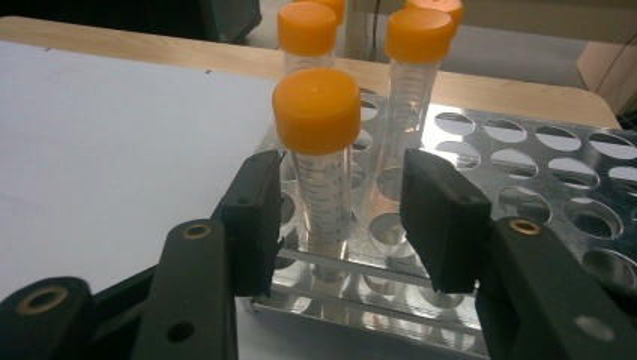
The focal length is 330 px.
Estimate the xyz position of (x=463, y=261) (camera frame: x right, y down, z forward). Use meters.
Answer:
(0.035, 0.019, 0.077)

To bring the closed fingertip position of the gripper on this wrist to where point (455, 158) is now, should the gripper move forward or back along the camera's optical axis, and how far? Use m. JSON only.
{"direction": "forward", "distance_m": 0.026}

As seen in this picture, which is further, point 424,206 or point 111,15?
point 111,15

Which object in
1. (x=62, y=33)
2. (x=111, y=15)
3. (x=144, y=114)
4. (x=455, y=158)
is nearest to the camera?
(x=455, y=158)

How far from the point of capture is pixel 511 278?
0.062 m

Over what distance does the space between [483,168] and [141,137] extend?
24.8 centimetres

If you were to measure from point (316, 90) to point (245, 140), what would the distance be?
19.4cm

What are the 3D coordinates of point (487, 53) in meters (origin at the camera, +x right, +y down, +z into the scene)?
(0.965, -0.727, 1.841)

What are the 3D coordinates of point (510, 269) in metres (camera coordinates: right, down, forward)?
(0.037, 0.017, 0.063)

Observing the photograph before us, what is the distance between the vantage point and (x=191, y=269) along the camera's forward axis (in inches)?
2.42

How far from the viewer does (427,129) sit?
152 mm

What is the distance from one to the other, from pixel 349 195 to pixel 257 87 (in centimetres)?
24.0

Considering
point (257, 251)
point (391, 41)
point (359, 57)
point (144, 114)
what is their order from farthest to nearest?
1. point (359, 57)
2. point (144, 114)
3. point (391, 41)
4. point (257, 251)

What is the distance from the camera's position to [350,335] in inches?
6.34

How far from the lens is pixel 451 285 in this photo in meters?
0.080

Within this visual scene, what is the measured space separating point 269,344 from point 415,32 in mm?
149

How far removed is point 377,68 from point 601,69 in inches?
67.68

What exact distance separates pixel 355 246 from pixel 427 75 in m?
0.065

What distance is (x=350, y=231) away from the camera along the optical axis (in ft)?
0.377

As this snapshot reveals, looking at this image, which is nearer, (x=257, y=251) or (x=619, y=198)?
(x=257, y=251)

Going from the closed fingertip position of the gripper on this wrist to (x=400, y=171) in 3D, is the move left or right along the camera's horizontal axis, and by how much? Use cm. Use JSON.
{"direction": "right", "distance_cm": 2.5}

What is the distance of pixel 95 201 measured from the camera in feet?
0.712

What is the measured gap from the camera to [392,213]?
0.120 meters

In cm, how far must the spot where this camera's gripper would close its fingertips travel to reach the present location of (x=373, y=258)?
2.0

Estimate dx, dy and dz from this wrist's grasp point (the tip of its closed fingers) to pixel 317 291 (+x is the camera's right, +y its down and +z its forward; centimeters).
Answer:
(-0.9, 3.6, 1.7)

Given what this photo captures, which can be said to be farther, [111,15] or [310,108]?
[111,15]

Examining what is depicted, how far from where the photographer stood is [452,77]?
0.364 metres
